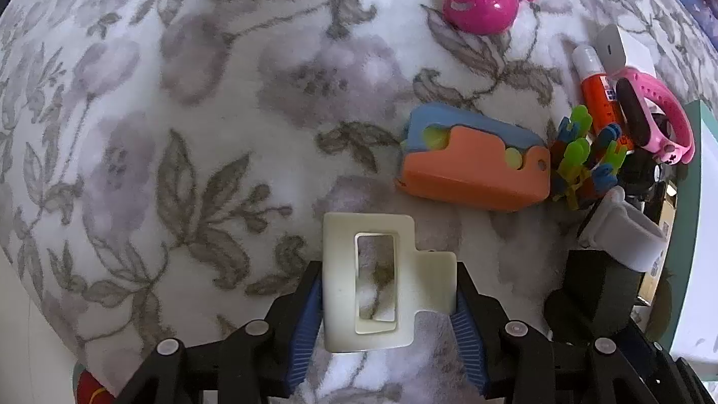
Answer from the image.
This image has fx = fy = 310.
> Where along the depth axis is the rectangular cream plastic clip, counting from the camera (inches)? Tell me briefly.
The rectangular cream plastic clip lies at roughly 4.3 inches from the camera.
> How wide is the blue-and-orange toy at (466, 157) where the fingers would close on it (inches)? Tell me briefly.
The width across the blue-and-orange toy at (466, 157) works out to 1.6 inches.
